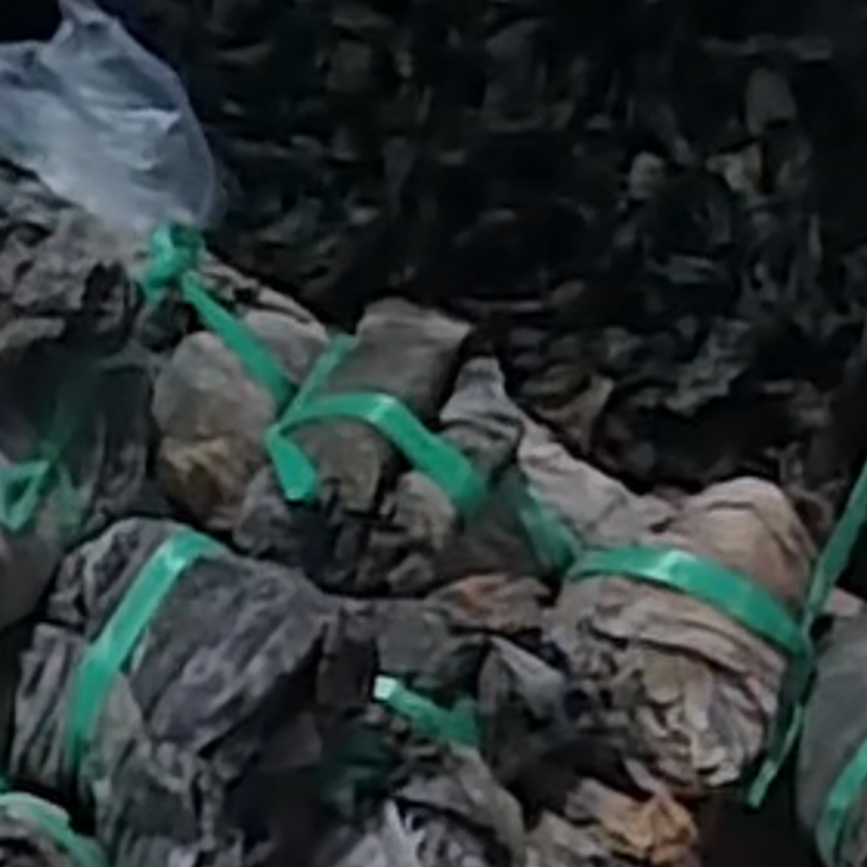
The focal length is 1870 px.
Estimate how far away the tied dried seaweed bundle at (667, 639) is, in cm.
62.9
